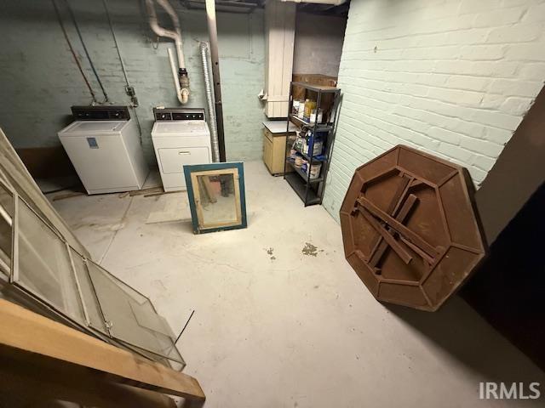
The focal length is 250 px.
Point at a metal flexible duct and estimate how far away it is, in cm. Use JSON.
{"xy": [210, 104], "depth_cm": 319.6}
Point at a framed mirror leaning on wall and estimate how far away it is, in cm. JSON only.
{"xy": [216, 196], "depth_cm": 260.0}
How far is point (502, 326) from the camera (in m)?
1.844
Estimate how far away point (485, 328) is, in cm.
186.9
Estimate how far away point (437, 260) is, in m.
1.599
